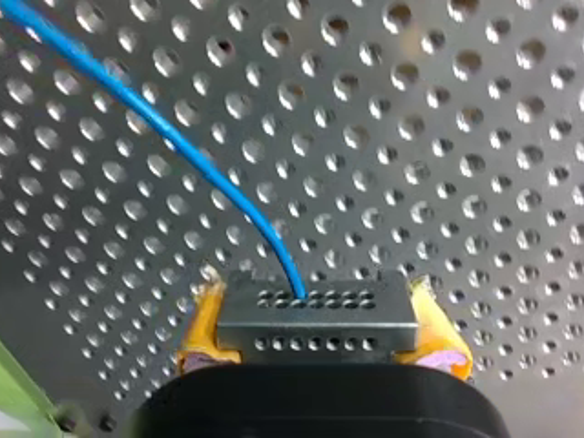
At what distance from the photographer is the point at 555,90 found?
0.604 feet

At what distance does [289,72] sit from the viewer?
0.192 metres

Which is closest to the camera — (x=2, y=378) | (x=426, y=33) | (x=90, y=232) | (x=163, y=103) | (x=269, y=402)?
(x=269, y=402)

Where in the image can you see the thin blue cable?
[183,145]

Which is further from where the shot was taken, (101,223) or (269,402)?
(101,223)

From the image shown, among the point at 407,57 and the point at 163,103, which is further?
the point at 163,103

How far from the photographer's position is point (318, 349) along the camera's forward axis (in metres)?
0.113

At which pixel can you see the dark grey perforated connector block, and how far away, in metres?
(316, 320), 0.113 metres

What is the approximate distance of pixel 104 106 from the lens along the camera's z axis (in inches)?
8.32

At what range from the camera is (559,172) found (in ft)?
0.671

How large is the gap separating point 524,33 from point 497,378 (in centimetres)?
17.9

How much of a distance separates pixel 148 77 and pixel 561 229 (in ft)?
0.555

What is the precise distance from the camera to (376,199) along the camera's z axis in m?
0.220

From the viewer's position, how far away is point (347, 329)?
0.364 feet

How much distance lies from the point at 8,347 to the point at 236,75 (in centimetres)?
22.1

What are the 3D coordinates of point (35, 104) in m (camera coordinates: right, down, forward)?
(-0.097, -0.043, 0.213)

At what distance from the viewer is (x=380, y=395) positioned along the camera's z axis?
0.259 feet

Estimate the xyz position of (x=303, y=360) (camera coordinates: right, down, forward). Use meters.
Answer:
(0.002, 0.030, 0.114)

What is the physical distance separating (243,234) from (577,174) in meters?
0.135
